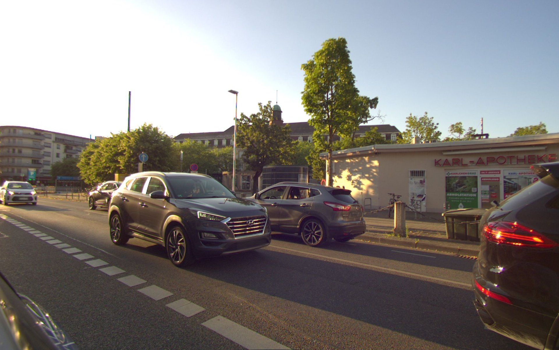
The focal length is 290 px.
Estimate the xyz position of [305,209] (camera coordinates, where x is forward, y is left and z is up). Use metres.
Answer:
(7.38, -0.76, -0.87)

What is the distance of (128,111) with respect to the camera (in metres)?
30.3

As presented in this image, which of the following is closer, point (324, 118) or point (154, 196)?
point (154, 196)

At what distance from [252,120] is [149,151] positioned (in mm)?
11520

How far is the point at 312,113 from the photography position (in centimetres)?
1109

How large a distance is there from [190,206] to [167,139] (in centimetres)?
2581

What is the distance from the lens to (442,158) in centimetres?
1689

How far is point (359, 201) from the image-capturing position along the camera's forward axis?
296 inches

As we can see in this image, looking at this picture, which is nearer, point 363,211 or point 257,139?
point 363,211

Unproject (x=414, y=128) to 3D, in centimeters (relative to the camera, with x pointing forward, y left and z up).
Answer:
(3239, -1548, 496)

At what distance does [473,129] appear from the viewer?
124 feet

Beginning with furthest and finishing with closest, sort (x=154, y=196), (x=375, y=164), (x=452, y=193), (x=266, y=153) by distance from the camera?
(x=266, y=153)
(x=375, y=164)
(x=452, y=193)
(x=154, y=196)

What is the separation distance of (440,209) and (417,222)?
5948 mm

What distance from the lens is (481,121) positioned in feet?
124

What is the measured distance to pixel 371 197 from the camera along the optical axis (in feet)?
61.6

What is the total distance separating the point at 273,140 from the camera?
21100 millimetres

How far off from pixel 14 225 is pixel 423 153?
19457 mm

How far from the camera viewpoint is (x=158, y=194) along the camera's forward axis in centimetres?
527

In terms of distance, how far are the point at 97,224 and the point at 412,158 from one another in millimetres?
16587

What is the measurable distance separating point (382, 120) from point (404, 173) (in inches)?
359

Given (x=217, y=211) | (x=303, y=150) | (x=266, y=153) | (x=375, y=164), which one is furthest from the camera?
(x=303, y=150)

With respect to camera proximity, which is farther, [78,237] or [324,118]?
[324,118]

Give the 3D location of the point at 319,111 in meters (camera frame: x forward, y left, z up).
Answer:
(10.90, -1.65, 2.27)
